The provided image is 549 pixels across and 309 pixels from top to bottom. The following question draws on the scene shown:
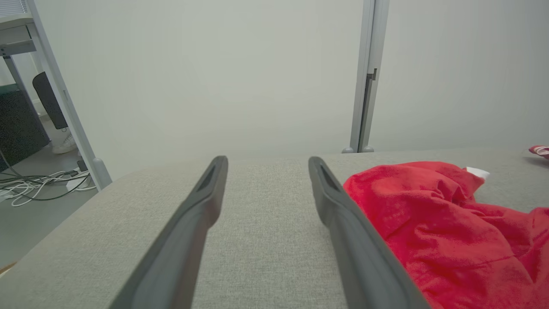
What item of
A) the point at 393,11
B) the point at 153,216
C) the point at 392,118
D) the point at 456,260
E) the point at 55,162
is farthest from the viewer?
the point at 55,162

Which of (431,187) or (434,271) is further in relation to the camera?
(431,187)

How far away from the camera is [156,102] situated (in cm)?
72.3

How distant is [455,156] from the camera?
0.406m

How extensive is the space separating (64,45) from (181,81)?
1.329 ft

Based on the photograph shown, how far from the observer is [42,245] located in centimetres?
28.2

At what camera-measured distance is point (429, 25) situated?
22.91 inches

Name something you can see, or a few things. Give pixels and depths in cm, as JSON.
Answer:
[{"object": "metal frame leg", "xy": [64, 107], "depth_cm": 76.8}]

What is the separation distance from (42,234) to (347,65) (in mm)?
1505

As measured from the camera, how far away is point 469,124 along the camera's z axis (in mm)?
703

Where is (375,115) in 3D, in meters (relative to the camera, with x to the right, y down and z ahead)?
(0.343, -0.111, 0.707)

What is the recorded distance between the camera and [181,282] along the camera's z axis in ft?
0.175

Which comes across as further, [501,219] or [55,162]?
[55,162]

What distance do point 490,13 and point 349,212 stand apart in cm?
86.2

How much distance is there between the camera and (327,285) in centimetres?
20.2

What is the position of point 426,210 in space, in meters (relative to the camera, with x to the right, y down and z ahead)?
(0.145, 0.060, 0.196)

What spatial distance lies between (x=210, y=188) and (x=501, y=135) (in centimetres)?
104.7

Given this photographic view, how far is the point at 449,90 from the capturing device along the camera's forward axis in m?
0.657
